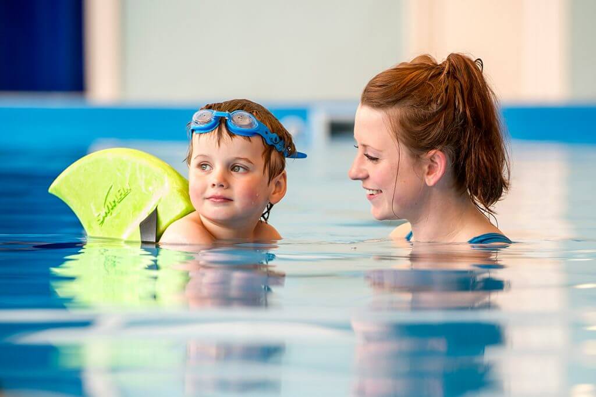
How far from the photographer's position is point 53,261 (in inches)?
185

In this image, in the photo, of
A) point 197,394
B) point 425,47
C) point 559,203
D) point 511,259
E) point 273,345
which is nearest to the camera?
point 197,394

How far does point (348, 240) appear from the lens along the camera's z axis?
5984 millimetres

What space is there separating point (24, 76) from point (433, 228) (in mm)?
21037

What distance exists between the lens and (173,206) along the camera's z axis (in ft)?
18.6

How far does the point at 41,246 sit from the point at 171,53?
21.0 m

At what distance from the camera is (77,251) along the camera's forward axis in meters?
5.10

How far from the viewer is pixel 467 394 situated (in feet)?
7.95

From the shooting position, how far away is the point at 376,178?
16.9ft

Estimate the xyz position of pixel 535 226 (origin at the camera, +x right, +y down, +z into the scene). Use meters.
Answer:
(0.94, 0.11, 6.88)

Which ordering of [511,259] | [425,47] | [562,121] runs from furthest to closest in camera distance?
[425,47], [562,121], [511,259]

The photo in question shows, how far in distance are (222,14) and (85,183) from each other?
20.4 m

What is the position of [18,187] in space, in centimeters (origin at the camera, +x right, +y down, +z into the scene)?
(-159, -6, 987)

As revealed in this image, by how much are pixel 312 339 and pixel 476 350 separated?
0.31 metres

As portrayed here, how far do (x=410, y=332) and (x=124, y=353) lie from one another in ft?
1.79

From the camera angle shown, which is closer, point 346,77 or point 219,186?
point 219,186

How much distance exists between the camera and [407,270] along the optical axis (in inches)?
173

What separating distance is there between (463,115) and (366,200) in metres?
4.14

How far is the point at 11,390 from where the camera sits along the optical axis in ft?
7.93

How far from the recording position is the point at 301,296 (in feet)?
12.3

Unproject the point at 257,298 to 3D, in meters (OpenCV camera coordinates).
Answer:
(-0.09, 0.21, 3.65)

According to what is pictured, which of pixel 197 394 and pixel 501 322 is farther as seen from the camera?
pixel 501 322

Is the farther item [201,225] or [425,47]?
[425,47]
